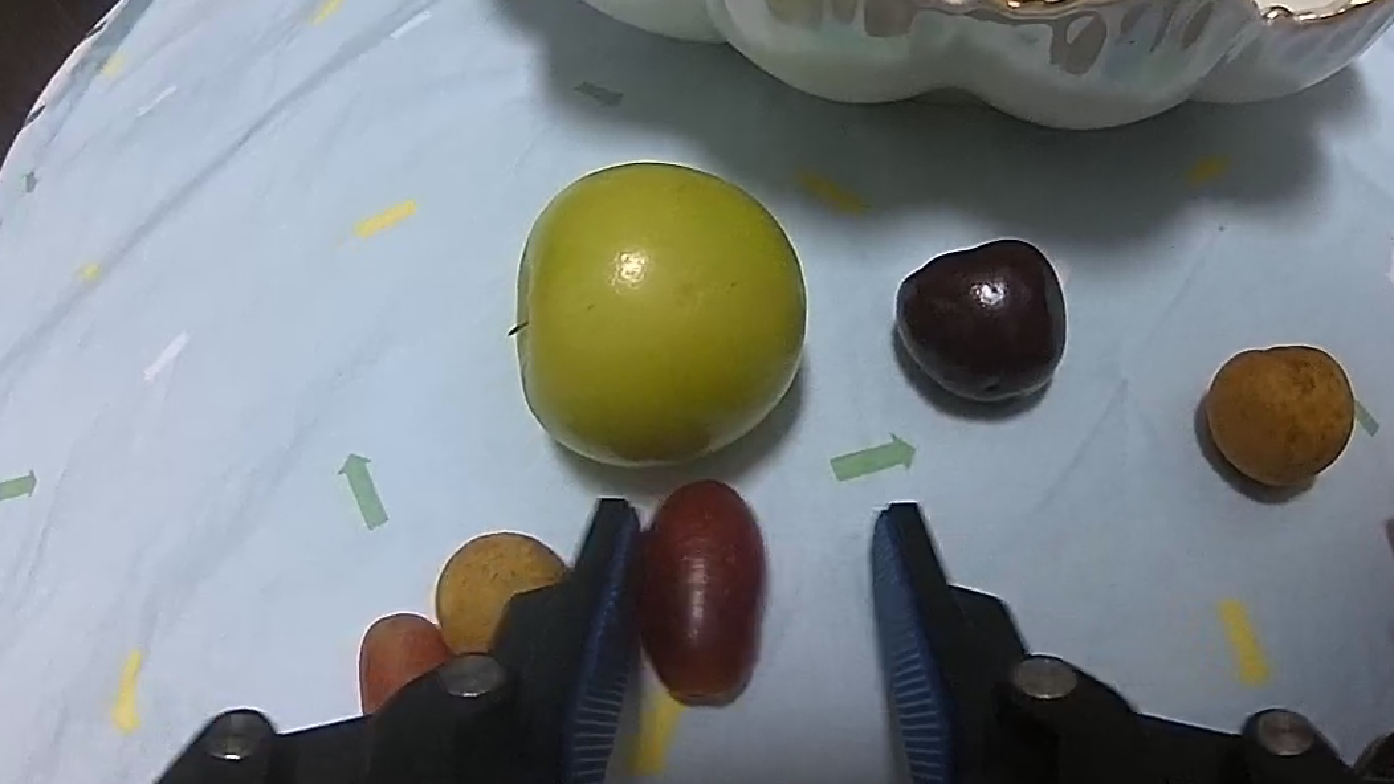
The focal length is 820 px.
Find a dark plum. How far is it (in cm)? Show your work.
Pixel: (981, 322)
Opposite edges: (895, 323), (1066, 323)
Size in pixels = 1066 - 895 = 171 px
True size ~ 3.0 cm
Distance from the camera = focal length * true size / size in pixels = 820 * 3.0 / 171 = 14.4 cm
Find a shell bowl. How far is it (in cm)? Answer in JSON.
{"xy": [1031, 56], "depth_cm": 12.8}
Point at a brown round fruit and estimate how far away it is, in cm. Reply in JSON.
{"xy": [1282, 415], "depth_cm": 11.7}
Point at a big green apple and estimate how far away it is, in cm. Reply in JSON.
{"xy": [661, 333], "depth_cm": 11.0}
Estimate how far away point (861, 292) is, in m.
0.158
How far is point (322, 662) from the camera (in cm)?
11.4
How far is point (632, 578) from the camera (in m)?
0.105
